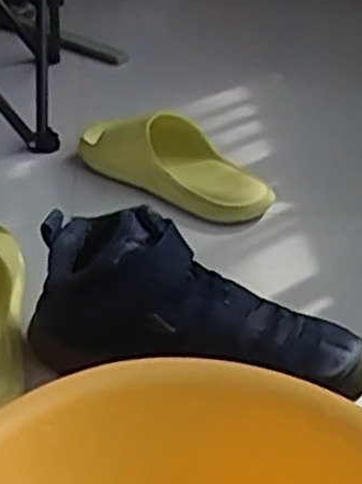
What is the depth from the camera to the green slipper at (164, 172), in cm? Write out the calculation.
Opposite edges: (90, 125), (271, 206)
Actual span across the view ≈ 23.1 cm
Apparent span = √((271 − 90)² + (206 − 125)²) = 198 px
Focal length ≈ 800 px
Distance = focal length × actual span / apparent span = 800 × 23.1 / 198 = 93.3 cm
